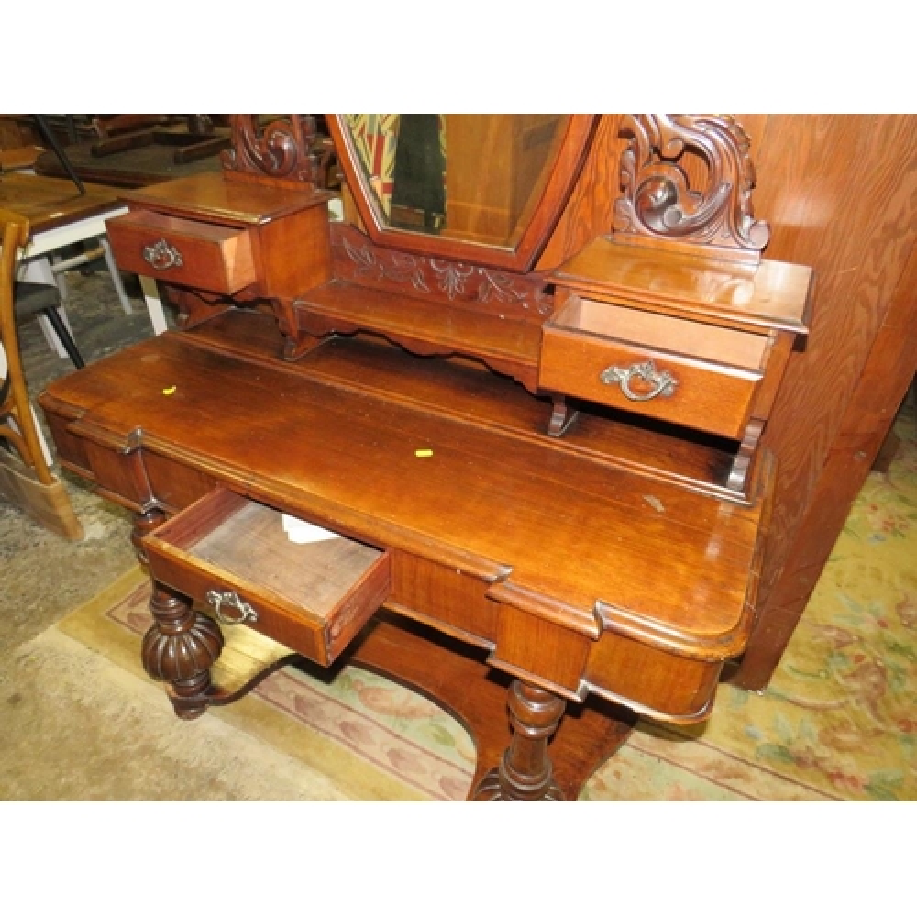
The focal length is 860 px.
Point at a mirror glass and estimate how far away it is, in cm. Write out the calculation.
Pixel: (457, 171)
Opposite edges: (360, 167), (551, 175)
Span in the image = √((551 - 360)² + (175 - 167)²) = 191 px
Actual span ≈ 33.5 cm
Distance = focal length × actual span / span in the image = 860 × 33.5 / 191 = 150.8 cm
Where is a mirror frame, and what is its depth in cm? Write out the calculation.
Pixel: (463, 246)
Opposite edges: (356, 208), (567, 200)
Span in the image = √((567 - 356)² + (208 - 200)²) = 211 px
Actual span ≈ 37.0 cm
Distance = focal length × actual span / span in the image = 860 × 37.0 / 211 = 150.8 cm
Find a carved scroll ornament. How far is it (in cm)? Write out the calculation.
Pixel: (675, 195)
Opposite edges: (622, 123), (760, 254)
Span in the image = √((760 - 622)² + (254 - 123)²) = 190 px
Actual span ≈ 29.8 cm
Distance = focal length × actual span / span in the image = 860 × 29.8 / 190 = 134.9 cm
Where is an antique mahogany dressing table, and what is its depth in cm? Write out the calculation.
Pixel: (450, 424)
Opposite edges: (54, 386), (769, 457)
Span in the image = √((769 - 54)² + (457 - 386)²) = 719 px
Actual span ≈ 121.3 cm
Distance = focal length × actual span / span in the image = 860 × 121.3 / 719 = 145.1 cm
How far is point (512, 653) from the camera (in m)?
1.292
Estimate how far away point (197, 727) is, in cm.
189.8
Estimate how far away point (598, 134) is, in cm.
143.6
